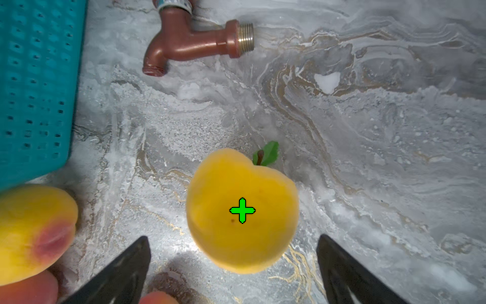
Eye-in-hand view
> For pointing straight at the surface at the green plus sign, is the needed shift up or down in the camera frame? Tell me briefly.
Up, in its own frame.
